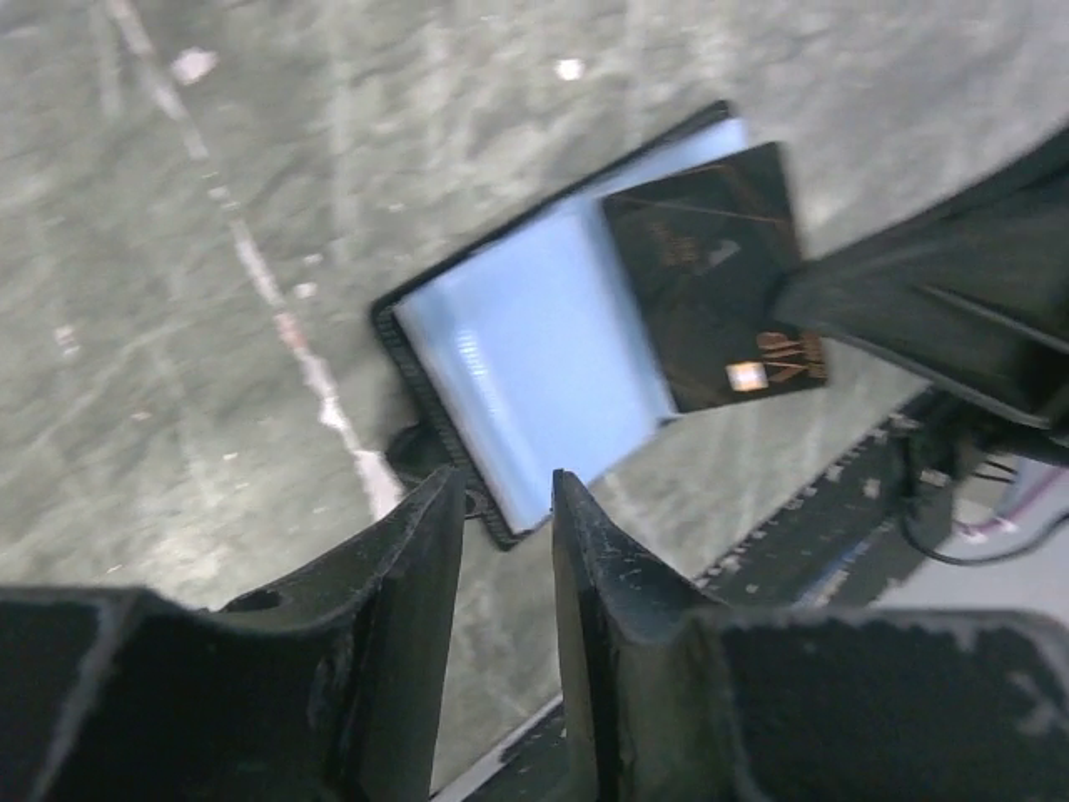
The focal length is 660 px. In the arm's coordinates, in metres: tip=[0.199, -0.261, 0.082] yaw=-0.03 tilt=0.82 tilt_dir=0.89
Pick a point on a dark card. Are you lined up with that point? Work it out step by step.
Dark card: at (707, 243)
Where the gripper would land, going straight down: (417, 418)
Offset right in the image ~ 0.074 m
Offset up in the image ~ 0.053 m
Image right, in the arm's axes = (cos(yaw), sin(yaw)) = (cos(-0.03), sin(-0.03)) = (1.000, -0.030)
Image up, in the arm's axes = (-sin(yaw), cos(yaw)) = (0.030, 1.000)
Move = offset right * image right + offset up * image up = 0.074 * (1.000, -0.030) + 0.053 * (0.030, 1.000) = (0.076, 0.051) m
Goal = tip + move = (0.199, -0.261) + (0.076, 0.051) = (0.275, -0.210) m
Length of the move = sqrt(0.076**2 + 0.051**2) = 0.092 m
Lined up (within 0.02 m)? 0.092 >= 0.02, so no
